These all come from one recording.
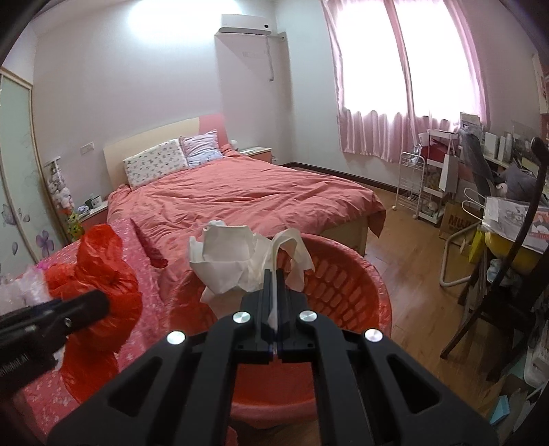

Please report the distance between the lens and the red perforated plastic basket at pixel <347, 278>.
1.0 feet
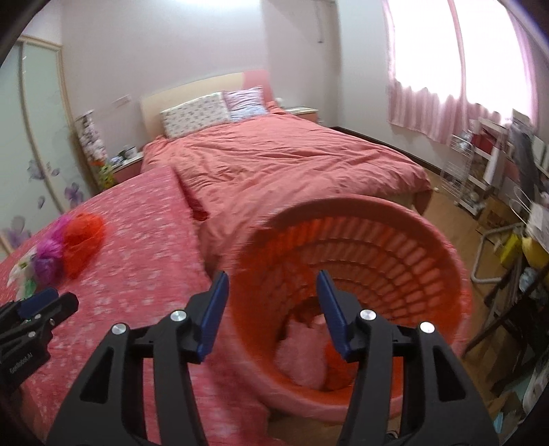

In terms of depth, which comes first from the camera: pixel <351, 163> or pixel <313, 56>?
Pixel <351, 163>
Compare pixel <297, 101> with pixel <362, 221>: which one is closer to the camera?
Pixel <362, 221>
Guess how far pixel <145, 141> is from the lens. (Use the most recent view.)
6.4 feet
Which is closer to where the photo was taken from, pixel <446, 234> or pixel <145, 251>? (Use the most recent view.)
Pixel <145, 251>
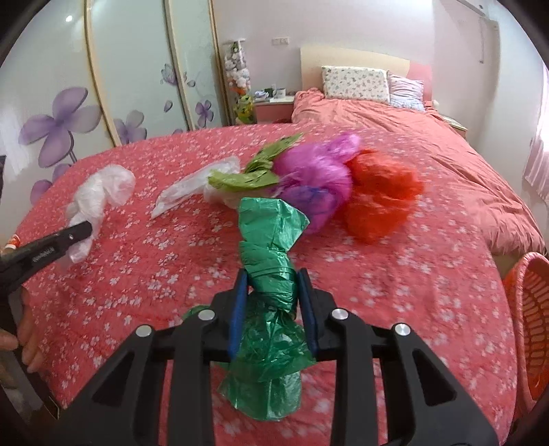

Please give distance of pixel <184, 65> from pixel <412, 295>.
6.5 feet
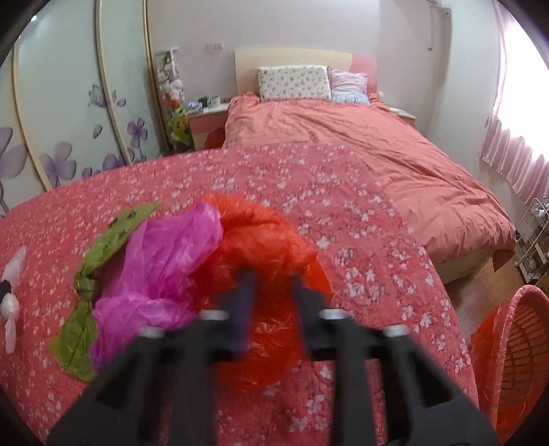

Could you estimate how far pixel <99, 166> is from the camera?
3.5 feet
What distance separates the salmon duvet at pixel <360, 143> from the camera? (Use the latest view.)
3.3 feet
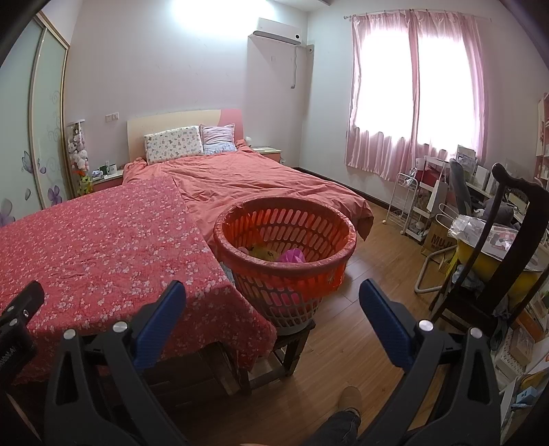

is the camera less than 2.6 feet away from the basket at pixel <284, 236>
Yep
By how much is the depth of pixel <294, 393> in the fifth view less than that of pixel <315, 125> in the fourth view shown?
1.7 feet
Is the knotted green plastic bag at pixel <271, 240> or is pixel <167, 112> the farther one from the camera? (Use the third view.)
Pixel <167, 112>
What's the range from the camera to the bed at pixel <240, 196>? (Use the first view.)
4.0 feet
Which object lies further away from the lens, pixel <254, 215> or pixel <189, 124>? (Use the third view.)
Pixel <189, 124>
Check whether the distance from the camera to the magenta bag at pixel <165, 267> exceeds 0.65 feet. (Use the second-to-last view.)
Nope
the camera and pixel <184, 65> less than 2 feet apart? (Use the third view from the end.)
Nope
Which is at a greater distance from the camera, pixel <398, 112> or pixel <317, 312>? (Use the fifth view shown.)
Pixel <398, 112>
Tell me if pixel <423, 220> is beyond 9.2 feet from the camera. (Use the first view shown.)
Nope
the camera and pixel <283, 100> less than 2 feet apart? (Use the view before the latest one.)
Nope
